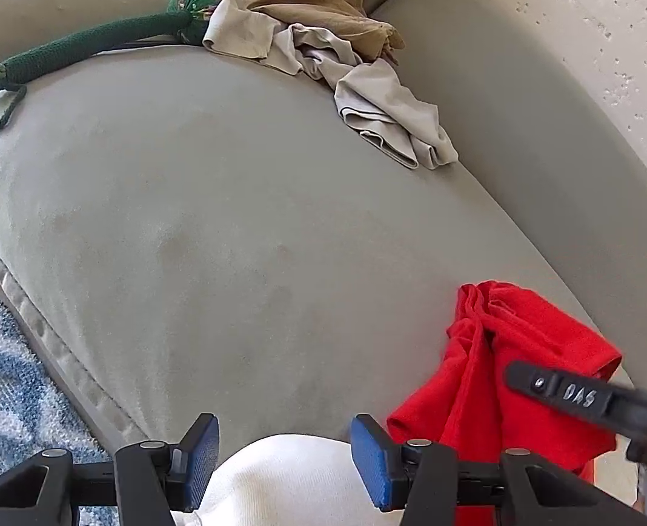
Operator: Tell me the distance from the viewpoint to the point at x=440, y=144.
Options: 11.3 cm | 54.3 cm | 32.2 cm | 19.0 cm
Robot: 54.3 cm
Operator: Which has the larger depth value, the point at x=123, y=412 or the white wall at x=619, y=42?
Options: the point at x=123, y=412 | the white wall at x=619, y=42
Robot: the white wall at x=619, y=42
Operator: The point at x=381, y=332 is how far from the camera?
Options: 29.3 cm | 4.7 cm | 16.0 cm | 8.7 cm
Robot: 29.3 cm
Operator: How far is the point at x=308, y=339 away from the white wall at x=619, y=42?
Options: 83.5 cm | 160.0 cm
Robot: 83.5 cm
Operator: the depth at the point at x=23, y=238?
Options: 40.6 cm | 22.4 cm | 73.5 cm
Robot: 22.4 cm
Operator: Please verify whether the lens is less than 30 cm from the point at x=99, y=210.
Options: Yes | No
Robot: Yes
